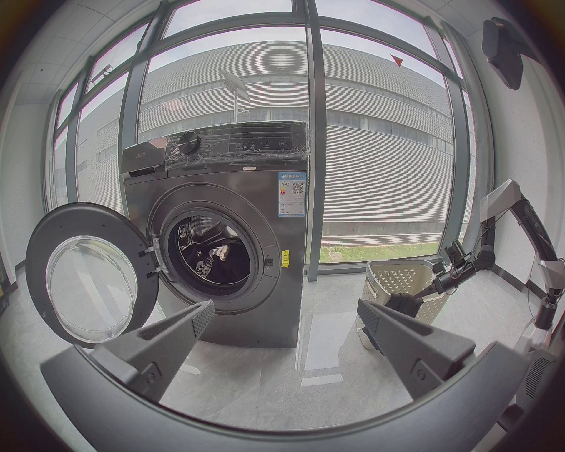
(1) I'd like the distance from the camera to the spot at pixel (x=204, y=202). (in inches) Return JSON.
Solution: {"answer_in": 15.1}
(2) Compare the depth of the spot at pixel (x=153, y=139) and the spot at pixel (x=177, y=130). Which is farther? Return JSON.
Solution: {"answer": "spot at pixel (x=177, y=130)"}
(3) When you look at this photo, can you tell me which of the two, the spot at pixel (x=382, y=262) or the spot at pixel (x=253, y=329), is positioned farther away from the camera that took it? Return JSON.
Solution: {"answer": "spot at pixel (x=382, y=262)"}
(4) Camera-to-spot at pixel (x=231, y=147) range? (in inches) Return JSON.
Solution: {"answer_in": 13.1}
(5) From this vantage point, how far off is the spot at pixel (x=243, y=292)? (in inches) Return JSON.
Solution: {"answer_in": 18.4}
(6) how far is it the spot at pixel (x=231, y=147) to the spot at pixel (x=153, y=139)
(in inches) Return JSON.
Solution: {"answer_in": 10.3}
